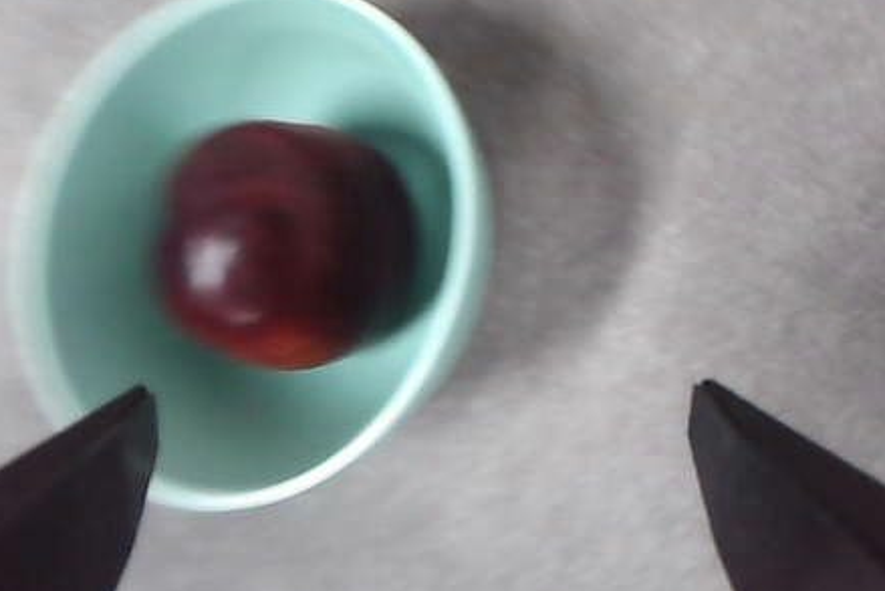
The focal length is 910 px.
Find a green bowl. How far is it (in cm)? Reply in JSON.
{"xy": [234, 51], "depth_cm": 24.3}
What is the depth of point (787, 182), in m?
0.212
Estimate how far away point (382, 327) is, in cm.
23.2
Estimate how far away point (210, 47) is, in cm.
24.1
